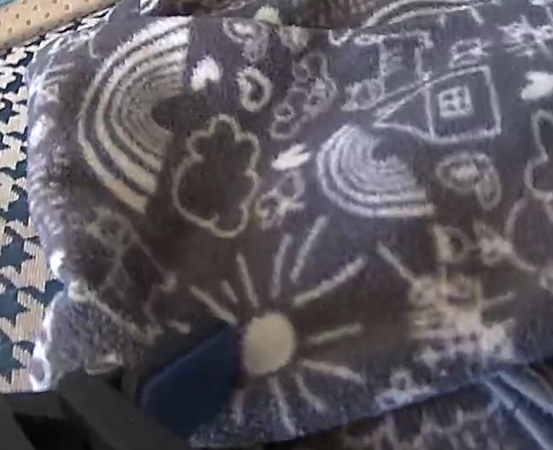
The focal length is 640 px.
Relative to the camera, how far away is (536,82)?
6.79 inches

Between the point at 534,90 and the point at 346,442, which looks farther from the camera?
the point at 534,90

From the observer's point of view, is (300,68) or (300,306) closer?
(300,306)

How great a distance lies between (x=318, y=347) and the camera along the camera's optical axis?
0.495 feet

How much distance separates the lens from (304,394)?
14.4 centimetres

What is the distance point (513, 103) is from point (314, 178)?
2.42 inches

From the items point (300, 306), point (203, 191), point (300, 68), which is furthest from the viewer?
point (300, 68)

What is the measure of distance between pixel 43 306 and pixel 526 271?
16.0 cm

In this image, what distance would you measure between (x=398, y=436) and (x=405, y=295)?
34 millimetres

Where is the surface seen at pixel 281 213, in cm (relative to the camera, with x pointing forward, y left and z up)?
(17.9, -0.1, 0.3)

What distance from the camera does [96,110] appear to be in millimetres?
207

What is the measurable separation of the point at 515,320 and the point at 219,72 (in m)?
0.124

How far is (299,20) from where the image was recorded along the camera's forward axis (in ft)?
0.730

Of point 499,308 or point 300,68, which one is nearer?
point 499,308

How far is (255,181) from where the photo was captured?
187 mm

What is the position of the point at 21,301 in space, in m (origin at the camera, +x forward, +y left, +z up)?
(0.219, 0.095, -0.028)

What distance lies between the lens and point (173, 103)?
20.3cm

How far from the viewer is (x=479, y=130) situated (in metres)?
0.172

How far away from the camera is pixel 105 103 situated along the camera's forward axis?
20.8 cm

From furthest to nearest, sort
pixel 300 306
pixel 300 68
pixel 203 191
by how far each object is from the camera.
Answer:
1. pixel 300 68
2. pixel 203 191
3. pixel 300 306

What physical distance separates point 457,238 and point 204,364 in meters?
0.075

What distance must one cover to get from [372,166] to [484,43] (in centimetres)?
6.0

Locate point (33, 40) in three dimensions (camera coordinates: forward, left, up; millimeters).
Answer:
(338, 145, 100)
